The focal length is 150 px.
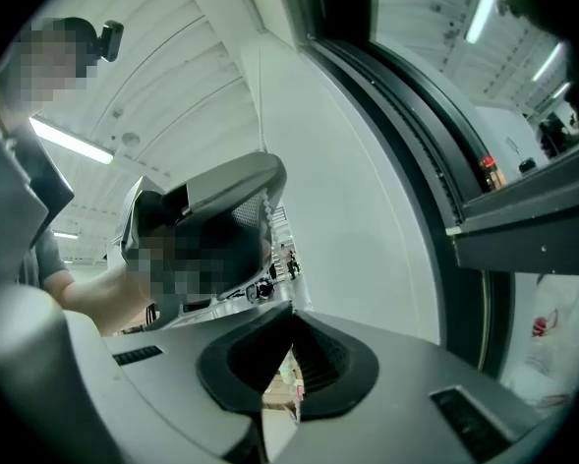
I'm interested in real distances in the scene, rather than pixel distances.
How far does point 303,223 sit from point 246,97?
1.72 meters

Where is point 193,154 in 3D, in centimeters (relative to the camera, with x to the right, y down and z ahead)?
(-131.9, -105.6, 169.7)

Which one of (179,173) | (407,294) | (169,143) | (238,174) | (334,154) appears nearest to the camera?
(238,174)

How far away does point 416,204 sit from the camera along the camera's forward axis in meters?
0.21

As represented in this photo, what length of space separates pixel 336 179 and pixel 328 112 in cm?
19.5

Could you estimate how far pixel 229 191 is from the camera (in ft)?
0.32

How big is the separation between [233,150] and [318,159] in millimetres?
1861

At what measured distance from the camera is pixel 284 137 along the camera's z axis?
0.33 meters

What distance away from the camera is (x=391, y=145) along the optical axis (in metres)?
0.23

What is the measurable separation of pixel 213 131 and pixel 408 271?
2123 mm

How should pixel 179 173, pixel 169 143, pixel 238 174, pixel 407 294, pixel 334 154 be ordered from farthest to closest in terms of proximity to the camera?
1. pixel 179 173
2. pixel 169 143
3. pixel 334 154
4. pixel 407 294
5. pixel 238 174

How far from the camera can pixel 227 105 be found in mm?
1226

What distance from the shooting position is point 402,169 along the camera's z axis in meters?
0.23

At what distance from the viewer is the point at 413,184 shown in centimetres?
21.5

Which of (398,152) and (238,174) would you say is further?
(398,152)

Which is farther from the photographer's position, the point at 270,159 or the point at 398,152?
the point at 398,152

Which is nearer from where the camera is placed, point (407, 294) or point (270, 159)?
point (270, 159)

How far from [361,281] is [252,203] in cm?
23.4

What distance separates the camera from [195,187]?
96mm

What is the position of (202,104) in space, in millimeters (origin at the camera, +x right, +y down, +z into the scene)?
(-883, -1295, 1107)

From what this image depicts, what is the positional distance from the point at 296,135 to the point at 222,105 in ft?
5.19

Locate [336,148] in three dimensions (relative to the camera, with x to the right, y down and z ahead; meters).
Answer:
(0.103, -0.183, 0.293)

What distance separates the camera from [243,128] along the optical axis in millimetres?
1580
